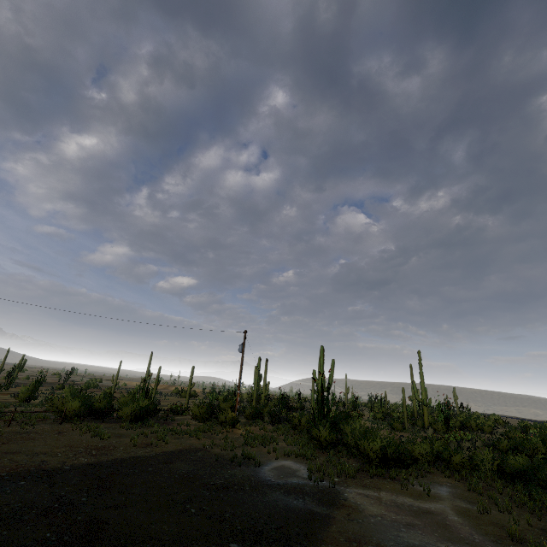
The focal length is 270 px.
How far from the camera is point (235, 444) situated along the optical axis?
17281 mm

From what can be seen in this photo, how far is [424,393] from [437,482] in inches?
980

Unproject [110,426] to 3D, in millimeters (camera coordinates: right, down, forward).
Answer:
(-10688, 10071, 17953)

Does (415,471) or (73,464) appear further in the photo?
(415,471)

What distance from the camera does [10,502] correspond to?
6.95 m

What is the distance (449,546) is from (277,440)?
1283 centimetres

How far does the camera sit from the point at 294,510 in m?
8.53

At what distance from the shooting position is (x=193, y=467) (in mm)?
11820

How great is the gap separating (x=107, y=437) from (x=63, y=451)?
342cm

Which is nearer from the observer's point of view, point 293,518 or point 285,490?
point 293,518

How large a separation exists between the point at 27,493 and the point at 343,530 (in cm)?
883

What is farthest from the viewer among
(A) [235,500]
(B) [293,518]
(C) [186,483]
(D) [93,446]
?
(D) [93,446]

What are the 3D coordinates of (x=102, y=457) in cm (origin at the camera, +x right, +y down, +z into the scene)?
(-738, 798, 1184)

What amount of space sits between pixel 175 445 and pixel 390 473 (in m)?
11.3

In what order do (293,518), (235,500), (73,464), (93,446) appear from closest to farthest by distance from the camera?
(293,518) → (235,500) → (73,464) → (93,446)

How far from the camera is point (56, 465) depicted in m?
10.2

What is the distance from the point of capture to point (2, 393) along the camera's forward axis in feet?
141

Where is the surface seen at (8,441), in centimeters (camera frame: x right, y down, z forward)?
(-1228, 780, 1270)

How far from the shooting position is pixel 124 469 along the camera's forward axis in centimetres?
1047

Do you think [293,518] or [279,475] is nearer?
[293,518]

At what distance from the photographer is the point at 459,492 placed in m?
12.3

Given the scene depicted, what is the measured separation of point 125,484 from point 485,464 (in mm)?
19209

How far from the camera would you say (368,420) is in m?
41.7
